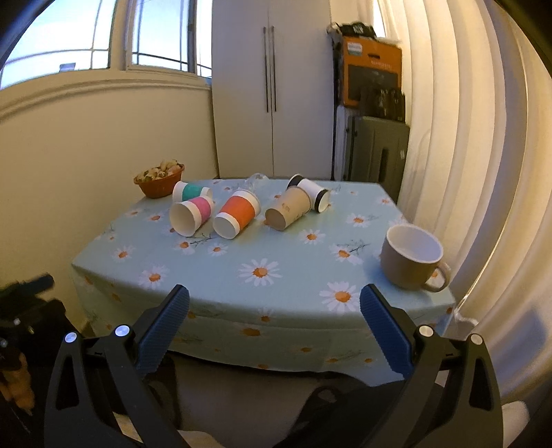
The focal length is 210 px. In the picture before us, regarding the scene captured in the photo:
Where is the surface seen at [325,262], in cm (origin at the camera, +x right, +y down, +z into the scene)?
(8.6, 5.5, 34.4)

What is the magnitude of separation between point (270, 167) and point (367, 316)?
70.91 inches

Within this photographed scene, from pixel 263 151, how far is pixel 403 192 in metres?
1.158

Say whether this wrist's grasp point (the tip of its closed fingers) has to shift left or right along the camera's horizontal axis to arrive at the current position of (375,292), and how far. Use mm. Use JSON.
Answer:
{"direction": "right", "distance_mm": 50}

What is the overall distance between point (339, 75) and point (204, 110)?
1.103m

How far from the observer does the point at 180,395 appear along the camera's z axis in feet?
1.453

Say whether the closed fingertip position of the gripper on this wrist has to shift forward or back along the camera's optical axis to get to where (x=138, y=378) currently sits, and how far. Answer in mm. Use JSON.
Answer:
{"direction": "back", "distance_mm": 87}

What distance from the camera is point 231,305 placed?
278mm

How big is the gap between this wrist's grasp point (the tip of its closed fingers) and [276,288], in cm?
17.8

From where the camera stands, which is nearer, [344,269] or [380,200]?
[344,269]

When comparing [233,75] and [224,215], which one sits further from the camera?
[233,75]

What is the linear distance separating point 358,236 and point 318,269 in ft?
0.428

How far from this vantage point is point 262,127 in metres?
1.611

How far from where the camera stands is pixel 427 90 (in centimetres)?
72.3

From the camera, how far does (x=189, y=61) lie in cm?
113.1

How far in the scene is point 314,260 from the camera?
351mm

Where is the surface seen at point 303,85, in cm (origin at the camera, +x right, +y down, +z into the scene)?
(23.3, -113.5, 137.6)

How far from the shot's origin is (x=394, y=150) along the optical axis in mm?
1083

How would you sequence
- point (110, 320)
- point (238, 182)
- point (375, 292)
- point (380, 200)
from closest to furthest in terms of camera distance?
point (375, 292) → point (110, 320) → point (380, 200) → point (238, 182)

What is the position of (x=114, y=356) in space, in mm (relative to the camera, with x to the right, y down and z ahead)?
(-54, 43, 47)

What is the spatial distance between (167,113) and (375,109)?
4.141 ft

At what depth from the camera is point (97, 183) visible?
629 mm

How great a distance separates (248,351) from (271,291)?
153 millimetres

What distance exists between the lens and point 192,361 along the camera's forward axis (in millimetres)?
550

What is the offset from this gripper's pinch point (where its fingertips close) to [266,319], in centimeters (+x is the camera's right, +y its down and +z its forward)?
(-1.0, 8.8, 14.5)

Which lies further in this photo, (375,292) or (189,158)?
(189,158)

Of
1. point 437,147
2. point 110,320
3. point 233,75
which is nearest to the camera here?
point 110,320
